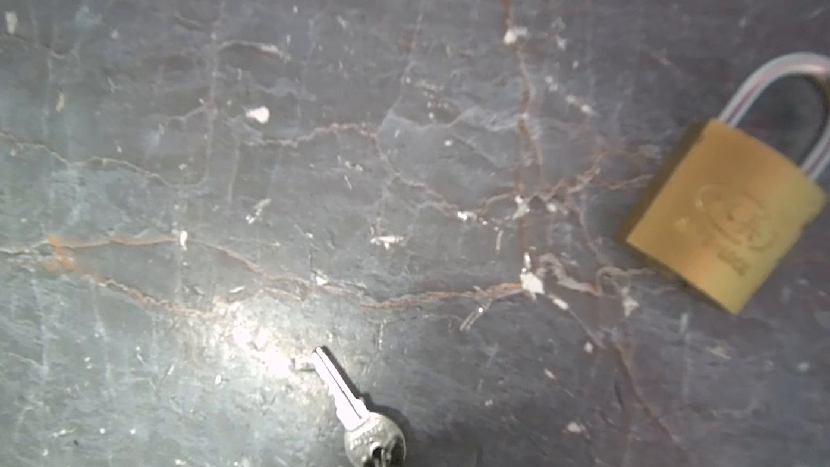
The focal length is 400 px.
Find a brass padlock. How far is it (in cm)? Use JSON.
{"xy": [723, 219], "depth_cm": 7.0}
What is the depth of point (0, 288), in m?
0.11
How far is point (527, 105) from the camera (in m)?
0.08
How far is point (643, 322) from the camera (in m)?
0.09
